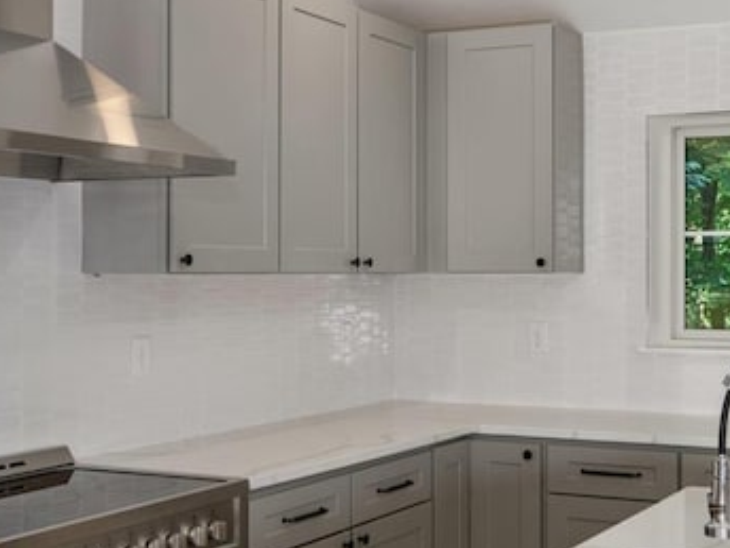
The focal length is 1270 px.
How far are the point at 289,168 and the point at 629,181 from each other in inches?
58.6

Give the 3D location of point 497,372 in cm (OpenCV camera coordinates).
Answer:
(54, 40, 516)

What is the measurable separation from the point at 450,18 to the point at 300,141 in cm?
122

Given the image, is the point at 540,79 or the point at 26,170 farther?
the point at 540,79

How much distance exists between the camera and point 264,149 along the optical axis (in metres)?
3.98

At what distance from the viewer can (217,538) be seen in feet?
10.7

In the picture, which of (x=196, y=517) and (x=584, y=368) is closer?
(x=196, y=517)

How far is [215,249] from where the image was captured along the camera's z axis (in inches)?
147

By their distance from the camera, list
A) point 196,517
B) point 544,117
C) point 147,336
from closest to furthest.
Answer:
point 196,517 < point 147,336 < point 544,117

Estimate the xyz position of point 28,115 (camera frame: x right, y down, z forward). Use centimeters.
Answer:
(-75, -35, 284)

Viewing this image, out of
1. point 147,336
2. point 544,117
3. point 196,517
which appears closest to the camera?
point 196,517

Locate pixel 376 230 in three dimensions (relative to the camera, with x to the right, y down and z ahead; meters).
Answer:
(0.04, -0.16, 4.61)

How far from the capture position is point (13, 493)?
3.20 meters

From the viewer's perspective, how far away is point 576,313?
197 inches

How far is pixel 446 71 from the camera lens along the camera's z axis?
489 centimetres

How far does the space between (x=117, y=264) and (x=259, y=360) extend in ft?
3.28

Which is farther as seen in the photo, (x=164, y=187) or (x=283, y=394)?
(x=283, y=394)

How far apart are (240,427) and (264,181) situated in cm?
93

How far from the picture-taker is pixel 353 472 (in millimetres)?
3923

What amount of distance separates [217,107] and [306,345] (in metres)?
1.29

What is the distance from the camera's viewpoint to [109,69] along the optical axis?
363 centimetres

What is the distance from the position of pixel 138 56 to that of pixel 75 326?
80 cm

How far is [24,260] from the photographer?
353 cm
